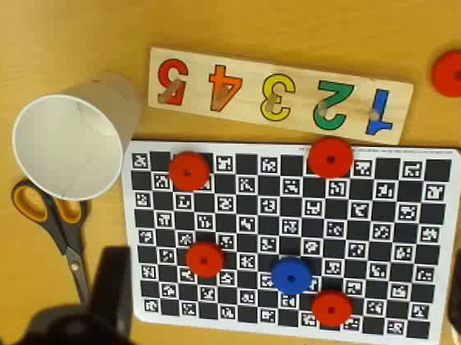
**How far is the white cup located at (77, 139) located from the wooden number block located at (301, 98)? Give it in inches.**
7.7 in

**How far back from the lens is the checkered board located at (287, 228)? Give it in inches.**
21.8 in

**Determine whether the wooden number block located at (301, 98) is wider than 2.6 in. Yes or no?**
No

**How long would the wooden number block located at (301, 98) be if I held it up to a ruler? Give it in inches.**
8.5 in

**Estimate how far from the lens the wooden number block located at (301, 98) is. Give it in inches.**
19.5 in

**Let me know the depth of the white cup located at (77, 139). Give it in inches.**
20.7 in

